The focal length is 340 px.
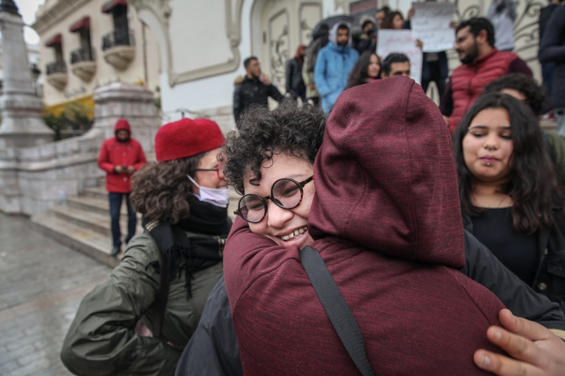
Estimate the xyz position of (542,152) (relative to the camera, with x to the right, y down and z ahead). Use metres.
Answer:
(1.26, -0.17, 1.67)

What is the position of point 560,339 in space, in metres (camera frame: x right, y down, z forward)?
(0.73, 0.40, 0.90)

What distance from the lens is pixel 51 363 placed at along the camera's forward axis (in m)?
3.20

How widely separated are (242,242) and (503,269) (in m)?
0.87

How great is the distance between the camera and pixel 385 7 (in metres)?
4.81

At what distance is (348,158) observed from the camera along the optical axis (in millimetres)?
792

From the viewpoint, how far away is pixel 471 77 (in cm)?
304

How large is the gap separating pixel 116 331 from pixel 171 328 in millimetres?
272

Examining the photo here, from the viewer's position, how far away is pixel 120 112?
356 inches

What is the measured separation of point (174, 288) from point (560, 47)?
12.0 feet

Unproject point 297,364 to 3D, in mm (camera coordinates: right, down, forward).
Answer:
(31, 376, 736)

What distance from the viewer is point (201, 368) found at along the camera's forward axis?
111cm

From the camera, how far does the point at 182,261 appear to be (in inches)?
72.3

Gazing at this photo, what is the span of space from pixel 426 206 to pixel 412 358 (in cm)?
30

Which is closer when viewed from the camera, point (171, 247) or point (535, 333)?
point (535, 333)

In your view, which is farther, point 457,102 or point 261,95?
point 261,95

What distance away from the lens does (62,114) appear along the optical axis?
13.9 m

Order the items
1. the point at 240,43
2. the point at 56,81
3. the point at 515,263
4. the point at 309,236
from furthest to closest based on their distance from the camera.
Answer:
the point at 56,81
the point at 240,43
the point at 515,263
the point at 309,236

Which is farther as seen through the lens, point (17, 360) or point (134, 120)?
point (134, 120)

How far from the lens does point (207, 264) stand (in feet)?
6.29

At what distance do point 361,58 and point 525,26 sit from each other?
12.1 feet

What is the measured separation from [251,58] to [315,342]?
5.67m

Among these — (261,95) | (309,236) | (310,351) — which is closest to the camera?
(310,351)
